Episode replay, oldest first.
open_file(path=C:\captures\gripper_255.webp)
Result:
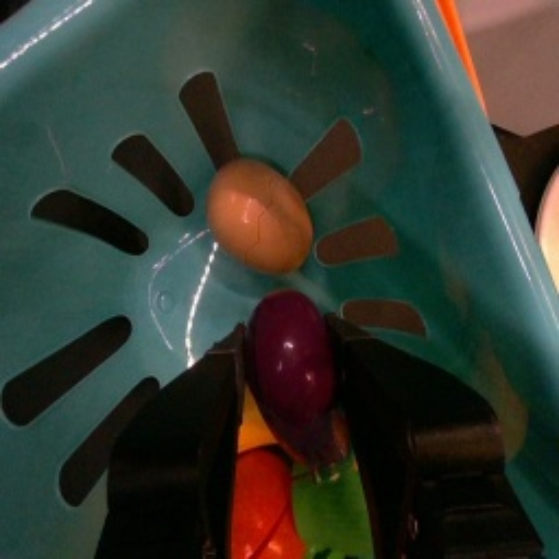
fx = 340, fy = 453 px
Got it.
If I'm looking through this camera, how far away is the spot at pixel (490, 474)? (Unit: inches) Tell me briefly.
I'd say 2.8 inches.
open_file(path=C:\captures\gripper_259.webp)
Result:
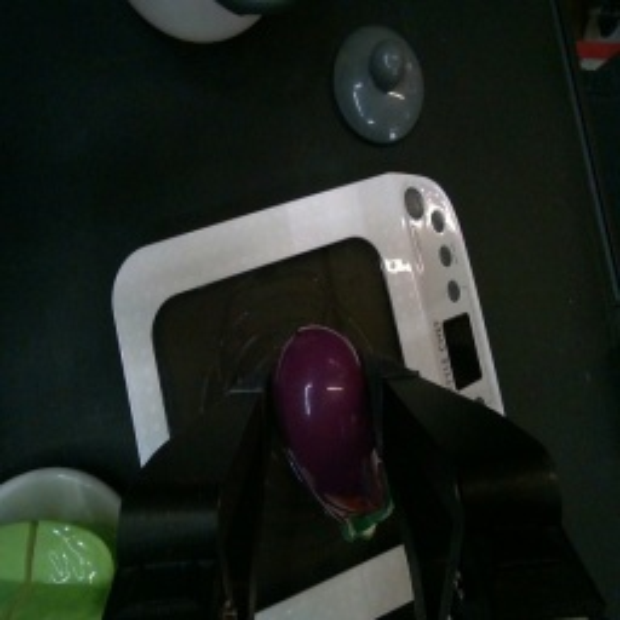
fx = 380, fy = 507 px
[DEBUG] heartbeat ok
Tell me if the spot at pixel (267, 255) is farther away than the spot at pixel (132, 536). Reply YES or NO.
YES.
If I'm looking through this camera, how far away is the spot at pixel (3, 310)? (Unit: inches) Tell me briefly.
Estimated at 6.9 inches.
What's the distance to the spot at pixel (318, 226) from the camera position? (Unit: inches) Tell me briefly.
Looks like 7.7 inches.
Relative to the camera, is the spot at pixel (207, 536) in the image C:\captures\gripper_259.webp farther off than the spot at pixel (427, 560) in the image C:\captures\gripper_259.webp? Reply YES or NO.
NO.
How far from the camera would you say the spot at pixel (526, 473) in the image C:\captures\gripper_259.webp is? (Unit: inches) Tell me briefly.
About 2.9 inches from the camera.
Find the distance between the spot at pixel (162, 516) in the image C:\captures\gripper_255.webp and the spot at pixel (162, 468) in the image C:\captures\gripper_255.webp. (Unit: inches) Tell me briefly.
Roughly 0.3 inches in a straight line.
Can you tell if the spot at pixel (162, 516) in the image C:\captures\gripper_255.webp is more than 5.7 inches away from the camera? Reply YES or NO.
NO.
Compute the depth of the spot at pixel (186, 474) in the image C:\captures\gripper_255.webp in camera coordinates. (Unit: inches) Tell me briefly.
That's 2.7 inches.
